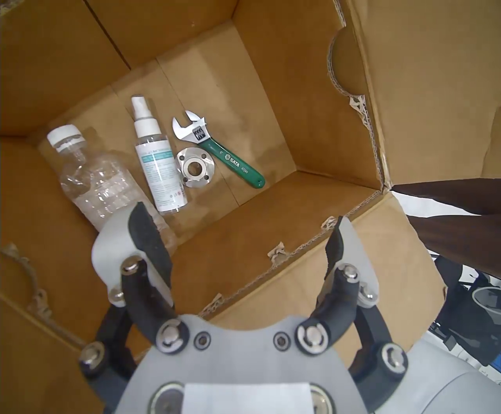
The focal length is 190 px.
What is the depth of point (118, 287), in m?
0.078
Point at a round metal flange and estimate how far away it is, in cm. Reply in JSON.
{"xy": [195, 167], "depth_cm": 26.5}
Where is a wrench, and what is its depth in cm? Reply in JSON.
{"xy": [218, 153], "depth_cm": 26.0}
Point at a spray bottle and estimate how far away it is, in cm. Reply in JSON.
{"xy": [157, 164], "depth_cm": 22.0}
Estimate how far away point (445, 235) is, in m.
0.644
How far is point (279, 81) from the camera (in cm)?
22.0
